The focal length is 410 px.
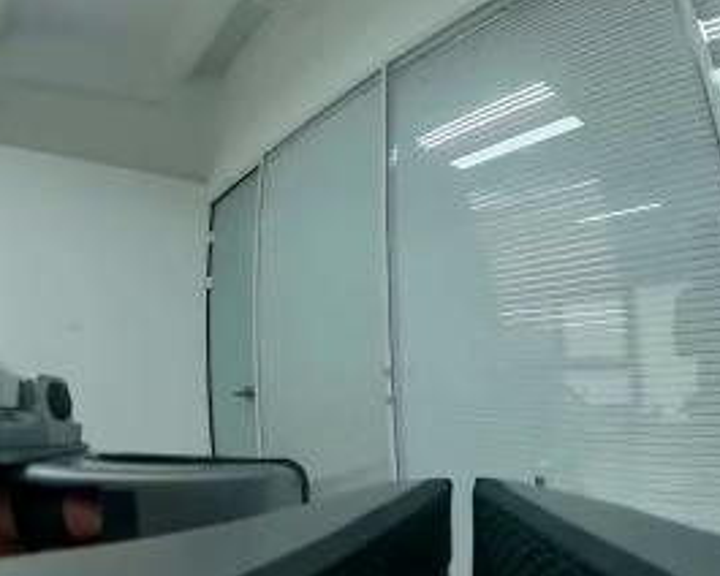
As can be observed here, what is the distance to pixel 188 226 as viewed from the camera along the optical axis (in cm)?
324.7

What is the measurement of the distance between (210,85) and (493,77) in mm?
3204

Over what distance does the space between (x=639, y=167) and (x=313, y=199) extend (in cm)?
144.9

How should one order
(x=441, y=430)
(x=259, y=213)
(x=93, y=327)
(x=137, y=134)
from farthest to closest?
(x=137, y=134)
(x=93, y=327)
(x=259, y=213)
(x=441, y=430)

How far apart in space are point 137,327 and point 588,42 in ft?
10.25

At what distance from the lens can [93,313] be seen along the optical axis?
2.77 meters

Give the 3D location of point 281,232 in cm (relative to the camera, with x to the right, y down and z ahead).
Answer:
(-41.4, -28.7, 218.9)

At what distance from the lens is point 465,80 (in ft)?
4.06

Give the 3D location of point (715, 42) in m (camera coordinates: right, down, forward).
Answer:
(0.767, -0.582, 0.616)

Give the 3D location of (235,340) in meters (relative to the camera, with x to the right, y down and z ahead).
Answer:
(-0.809, 0.336, 2.701)

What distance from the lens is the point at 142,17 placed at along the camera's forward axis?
2.75 metres

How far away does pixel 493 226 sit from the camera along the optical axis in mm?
1111

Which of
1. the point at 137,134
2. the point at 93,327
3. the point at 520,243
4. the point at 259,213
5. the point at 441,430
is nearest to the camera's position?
the point at 520,243

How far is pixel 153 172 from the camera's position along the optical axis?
10.384 ft

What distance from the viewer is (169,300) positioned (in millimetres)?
3076

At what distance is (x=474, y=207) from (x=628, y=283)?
1.713 ft

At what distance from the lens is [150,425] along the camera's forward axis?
282.3cm

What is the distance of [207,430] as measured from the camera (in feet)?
9.92

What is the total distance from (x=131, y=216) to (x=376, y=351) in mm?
2473

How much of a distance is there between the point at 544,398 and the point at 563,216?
1.556 feet

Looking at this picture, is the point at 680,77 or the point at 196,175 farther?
the point at 196,175

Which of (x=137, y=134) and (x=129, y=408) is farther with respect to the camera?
(x=137, y=134)

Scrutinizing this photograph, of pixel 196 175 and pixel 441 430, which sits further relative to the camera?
pixel 196 175
